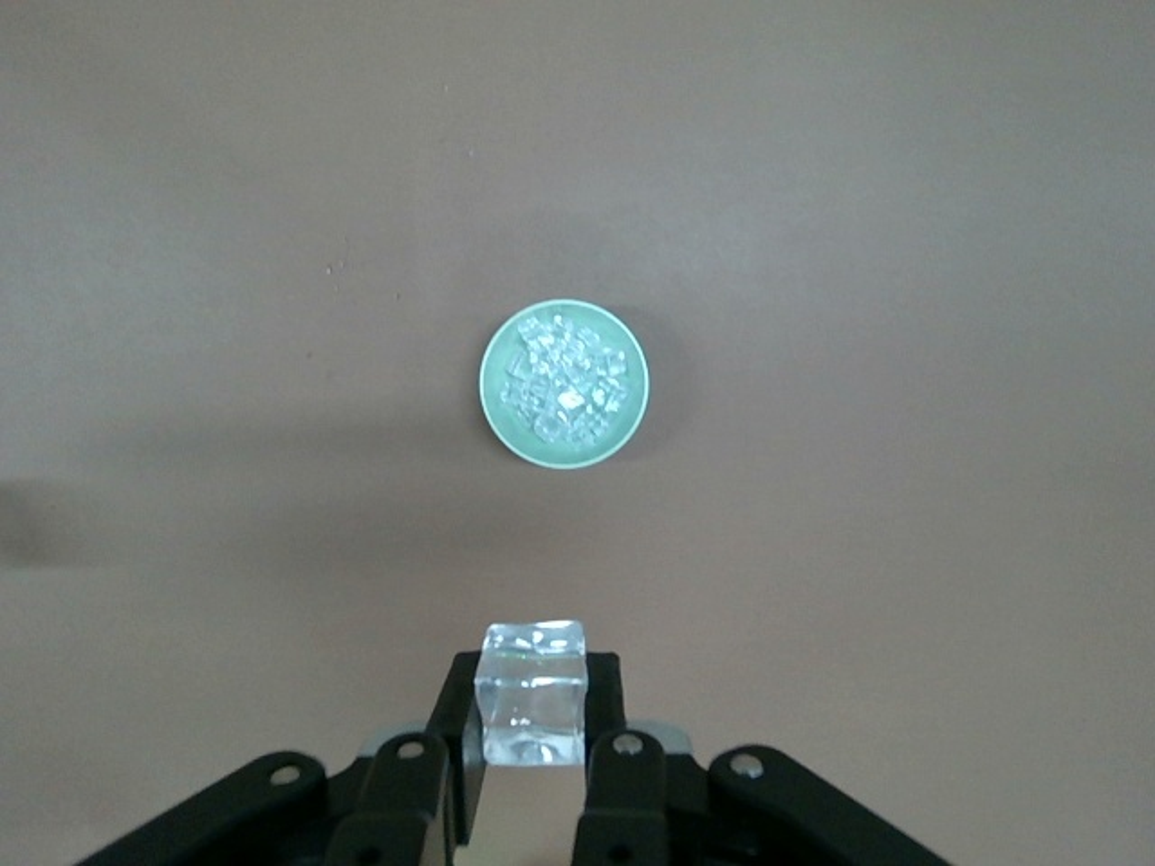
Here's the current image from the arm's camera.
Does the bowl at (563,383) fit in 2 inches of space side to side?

no

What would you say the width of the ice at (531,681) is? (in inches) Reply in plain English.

About 0.9 inches, judging by the image.

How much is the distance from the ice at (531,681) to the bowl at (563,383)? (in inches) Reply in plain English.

~17.6 inches

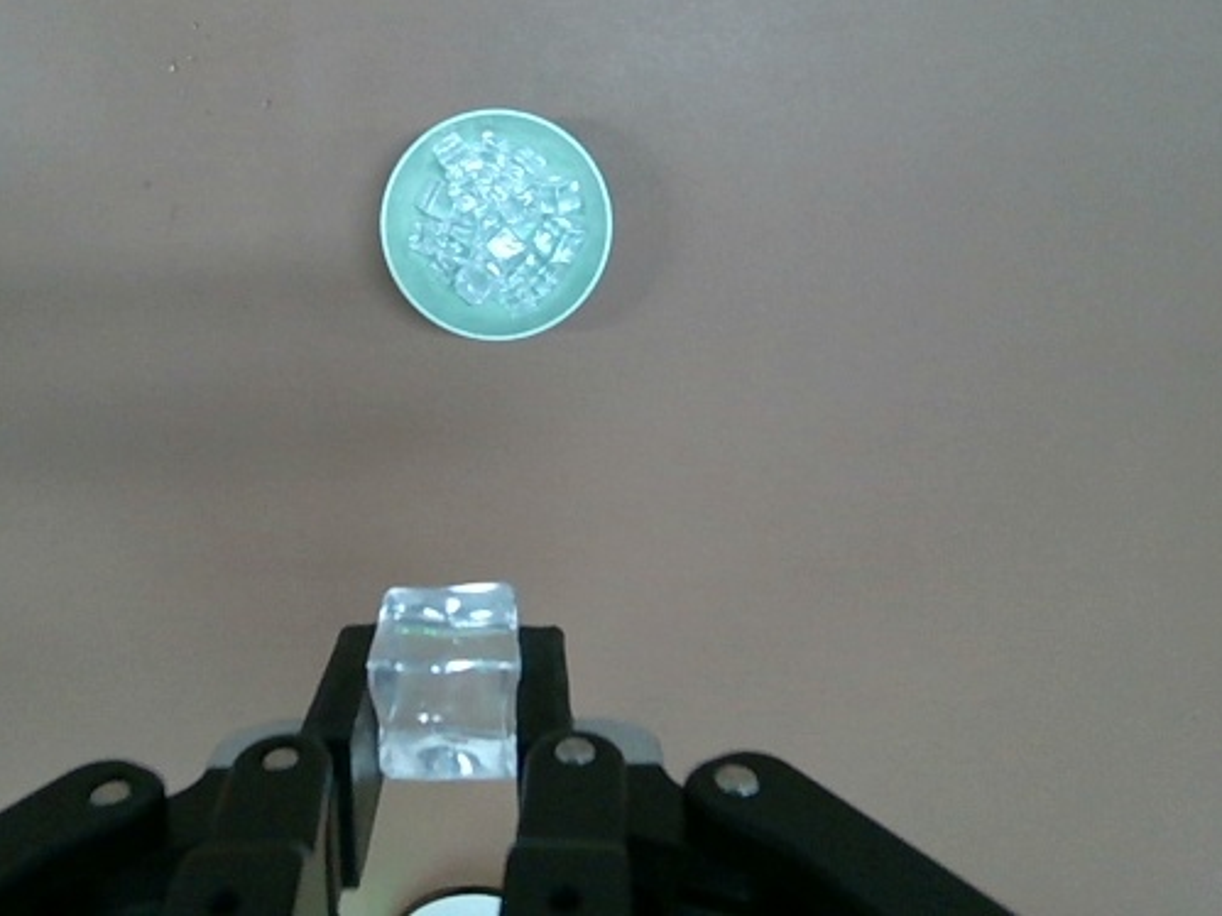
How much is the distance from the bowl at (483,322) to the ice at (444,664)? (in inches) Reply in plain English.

~17.4 inches

